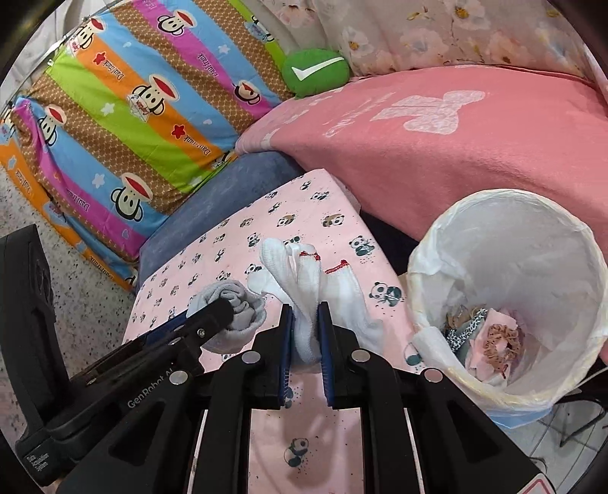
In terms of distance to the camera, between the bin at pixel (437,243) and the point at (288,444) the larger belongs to the bin at pixel (437,243).
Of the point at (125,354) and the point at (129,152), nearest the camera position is the point at (125,354).
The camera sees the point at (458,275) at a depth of 11 in.
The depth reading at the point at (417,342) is 7 in.
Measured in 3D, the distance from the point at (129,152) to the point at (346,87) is 38 in.
